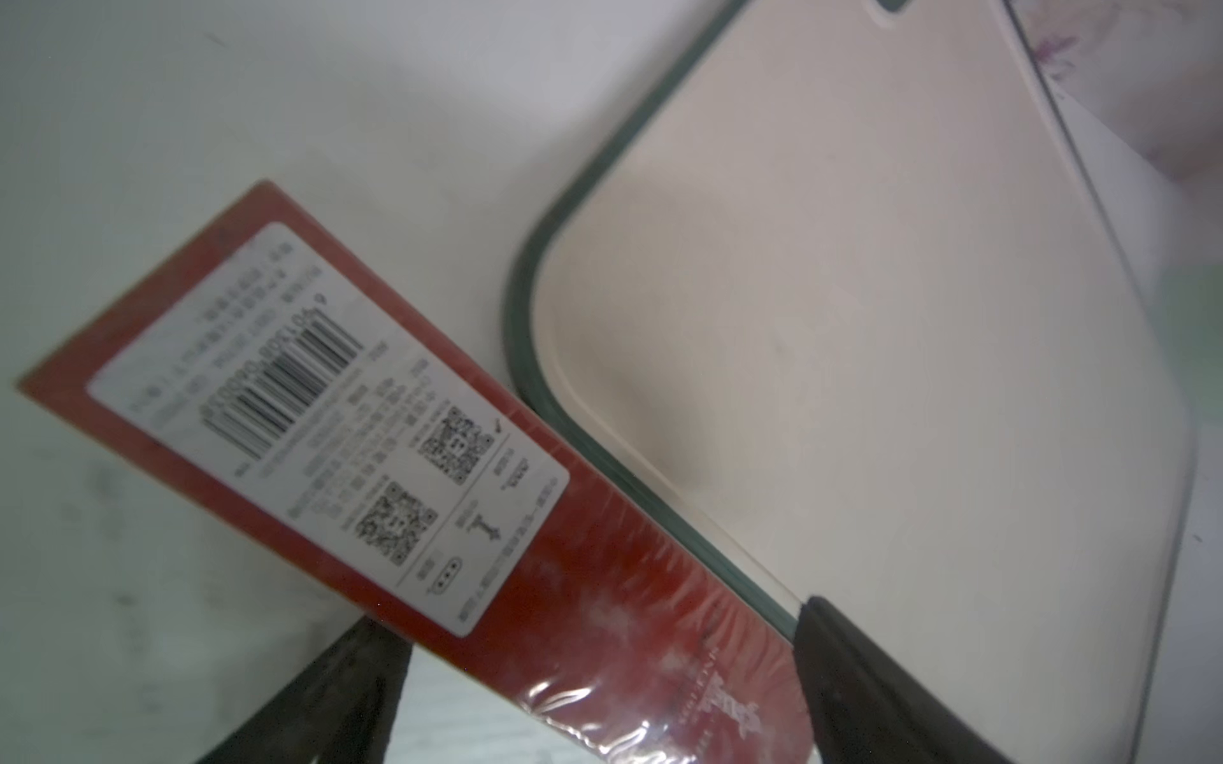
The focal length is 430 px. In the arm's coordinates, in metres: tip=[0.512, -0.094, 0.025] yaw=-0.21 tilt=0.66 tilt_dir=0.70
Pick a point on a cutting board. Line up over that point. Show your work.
Cutting board: pixel (830, 330)
Spot straight below the gripper: (586, 595)
Gap right in the image ≈ 0.083 m
Gap up in the image ≈ 0.066 m
Image right, in the arm's axes = (cos(yaw), sin(yaw)) = (cos(-0.21), sin(-0.21)) = (0.978, -0.208)
Image up, in the arm's axes = (-sin(yaw), cos(yaw)) = (0.208, 0.978)
Move = gap right × image right + gap up × image up = 0.083 × (0.978, -0.208) + 0.066 × (0.208, 0.978) = (0.095, 0.047) m
Goal = tip + move = (0.512, -0.094) + (0.095, 0.047) = (0.607, -0.047) m
Distance to move = √(0.095² + 0.047²) = 0.106 m
Lined up already (within 0.02 m)? 0.106 ≥ 0.02, so no
